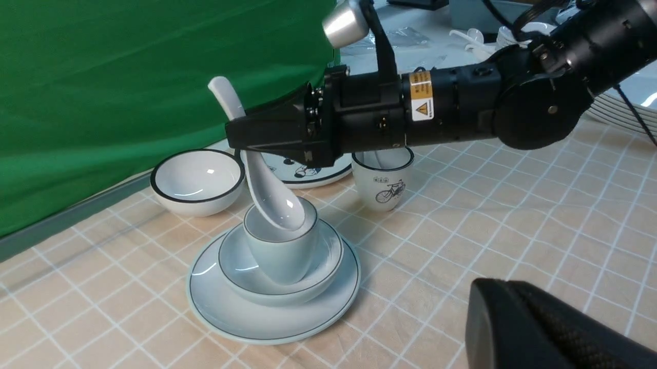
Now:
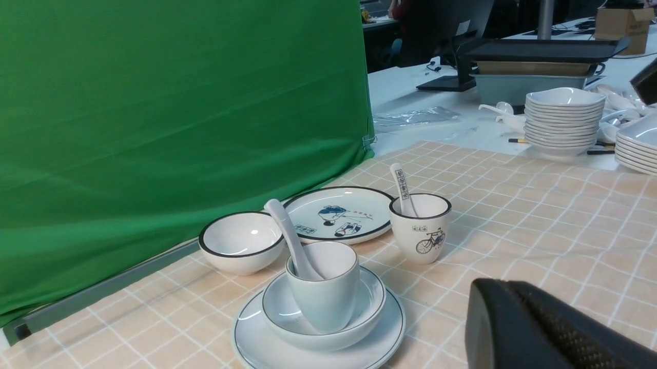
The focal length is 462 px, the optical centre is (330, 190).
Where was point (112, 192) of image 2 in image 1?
[52, 124]
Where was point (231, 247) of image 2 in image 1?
[185, 188]
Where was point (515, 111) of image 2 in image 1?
[485, 40]
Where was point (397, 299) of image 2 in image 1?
[353, 250]
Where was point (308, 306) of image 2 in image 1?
[266, 263]
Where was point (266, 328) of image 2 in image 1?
[222, 282]
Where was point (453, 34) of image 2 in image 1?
out of view
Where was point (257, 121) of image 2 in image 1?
[213, 45]
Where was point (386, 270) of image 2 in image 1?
[344, 218]
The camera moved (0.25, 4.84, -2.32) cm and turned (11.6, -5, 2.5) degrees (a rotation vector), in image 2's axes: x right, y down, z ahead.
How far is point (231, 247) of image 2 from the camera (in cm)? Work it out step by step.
Same point in image 1: (185, 188)
Lens distortion: small
Without the rotation = (185, 188) rotated by (-11.6, 5, -2.5) degrees = (228, 287)
Parallax in y = 287 - 247 = 40 px
Pixels from centre = 287 - 190 = 97 px
Depth = (focal length * move down - pixels from centre * move ahead) / parallax = (462 * 4.84 - 97 * (-2.32)) / 40 = (2236.08 - (-225.04)) / 40 = 2461.12 / 40 = 61.5 cm
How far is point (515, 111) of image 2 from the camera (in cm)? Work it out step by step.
Same point in image 1: (485, 40)
Lens distortion: small
Without the rotation = (485, 40) rotated by (-11.6, 5, -2.5) degrees = (518, 128)
Parallax in y = 128 - 111 = 17 px
Pixels from centre = 128 - 190 = -62 px
Depth = (focal length * move down - pixels from centre * move ahead) / parallax = (462 * 4.84 - (-62) * (-2.32)) / 17 = (2236.08 - 143.84) / 17 = 2092.24 / 17 = 123.1 cm
